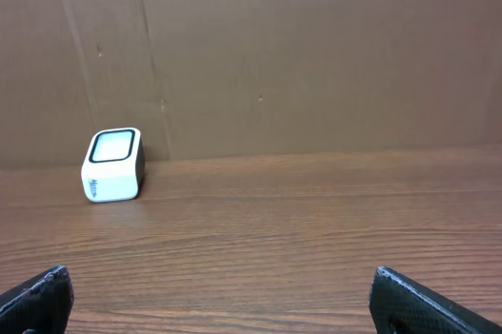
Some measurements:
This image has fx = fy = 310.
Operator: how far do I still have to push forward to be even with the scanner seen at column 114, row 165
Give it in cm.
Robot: 38.4
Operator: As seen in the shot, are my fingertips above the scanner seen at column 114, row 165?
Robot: no
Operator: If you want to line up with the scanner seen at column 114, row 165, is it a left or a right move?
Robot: left
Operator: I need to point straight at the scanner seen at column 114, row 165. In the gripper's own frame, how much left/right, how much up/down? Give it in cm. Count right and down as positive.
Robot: [-17.1, 12.9]
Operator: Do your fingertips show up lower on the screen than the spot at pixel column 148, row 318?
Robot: no
